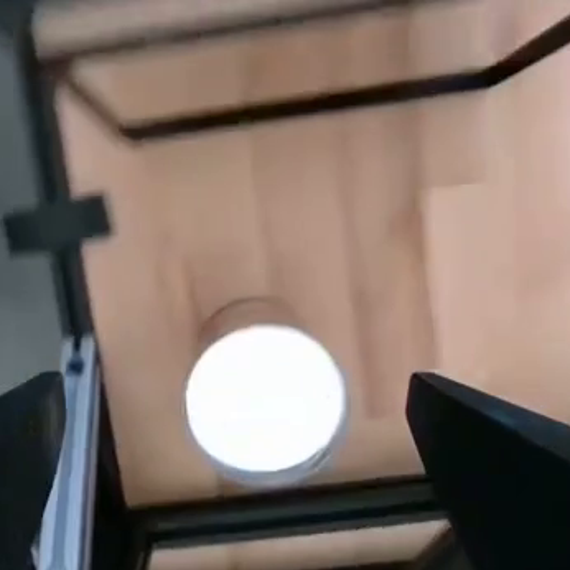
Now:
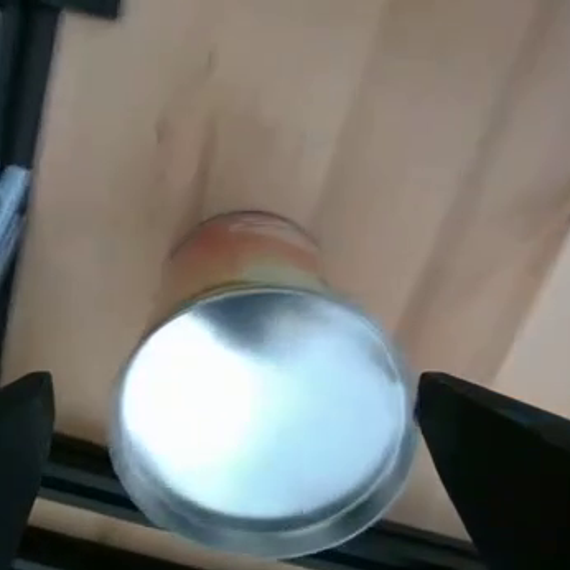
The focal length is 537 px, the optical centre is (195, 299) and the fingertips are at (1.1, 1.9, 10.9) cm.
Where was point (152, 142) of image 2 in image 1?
[157, 290]
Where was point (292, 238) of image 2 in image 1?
[261, 308]
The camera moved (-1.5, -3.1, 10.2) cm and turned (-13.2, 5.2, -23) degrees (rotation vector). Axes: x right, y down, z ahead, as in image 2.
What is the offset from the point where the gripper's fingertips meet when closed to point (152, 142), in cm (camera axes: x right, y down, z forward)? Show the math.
In image 1: (157, 290)
Lens distortion: small
With the camera's turn undone = (157, 290) rotated by (13.2, -5.2, 23) degrees = (139, 141)
Parallax in x = 139 − 152 = -13 px
Pixels from centre = 139 − 195 = -56 px
Depth = (focal length × move right − pixels from centre × move ahead) / parallax = (537 × (-1.5) − (-56) × 10.2) / (-13) = (-805.5 − (-571.2)) / (-13) = -234.3 / (-13) = 18.0 cm
Right of the camera = (x − centre x) × depth / focal length = (152 − 195) × 18.0 / 537 = -1.4 cm
Down from the camera = (y − centre y) × depth / focal length = (142 − 299) × 18.0 / 537 = -5.3 cm
From the fingertips = (right, down, depth) − fingertips = (-1.4, -5.3, 18.0) − (1.1, 1.9, 10.9) = (-2.5, -7.2, 7.1) cm
Between the fingers? no
